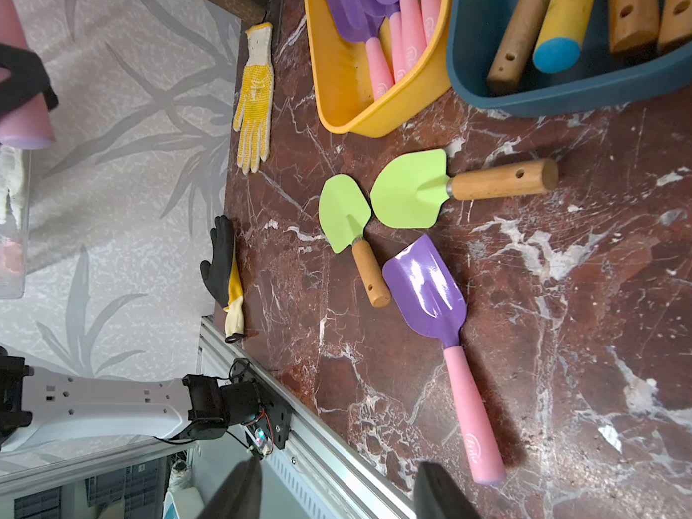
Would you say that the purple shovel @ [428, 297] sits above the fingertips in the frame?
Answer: yes
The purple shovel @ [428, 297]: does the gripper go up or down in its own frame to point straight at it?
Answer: down
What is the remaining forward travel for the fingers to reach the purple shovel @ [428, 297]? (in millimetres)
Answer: 225
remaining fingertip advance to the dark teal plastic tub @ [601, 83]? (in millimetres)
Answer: 147
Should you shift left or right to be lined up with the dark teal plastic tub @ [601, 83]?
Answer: right
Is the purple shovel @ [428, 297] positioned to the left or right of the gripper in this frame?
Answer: right
